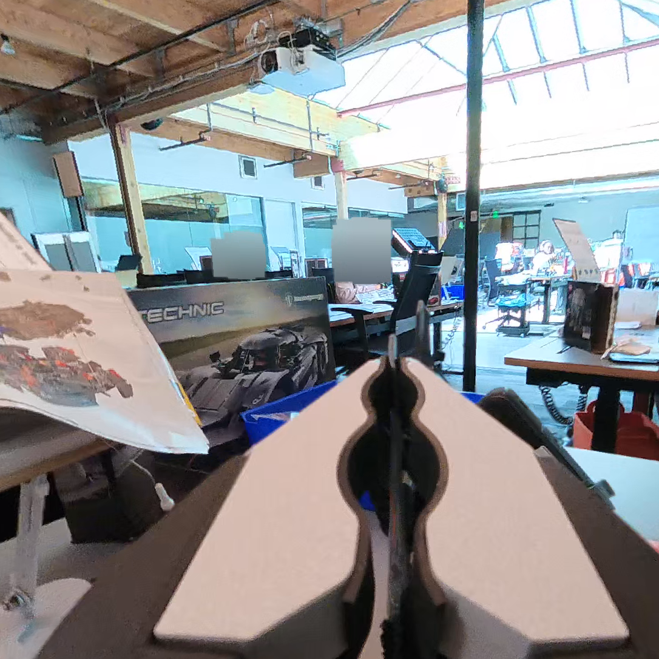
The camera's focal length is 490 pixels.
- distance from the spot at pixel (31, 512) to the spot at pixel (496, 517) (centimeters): 41.9
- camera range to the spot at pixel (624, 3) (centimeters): 465.3
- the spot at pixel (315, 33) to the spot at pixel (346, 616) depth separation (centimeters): 463.3
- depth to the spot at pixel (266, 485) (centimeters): 8.6
